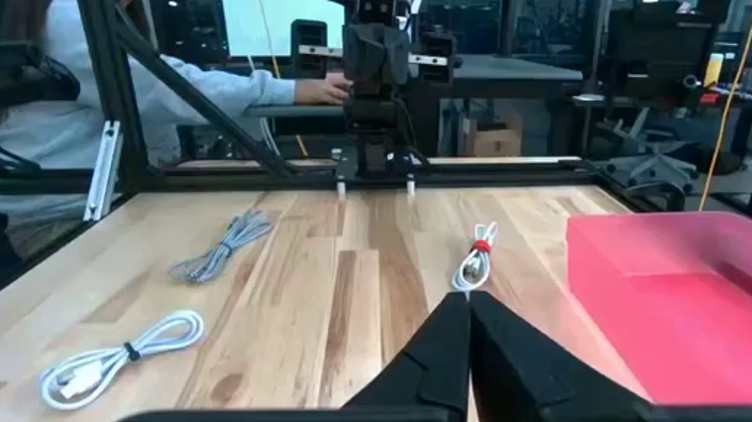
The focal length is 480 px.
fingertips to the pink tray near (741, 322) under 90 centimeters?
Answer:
yes
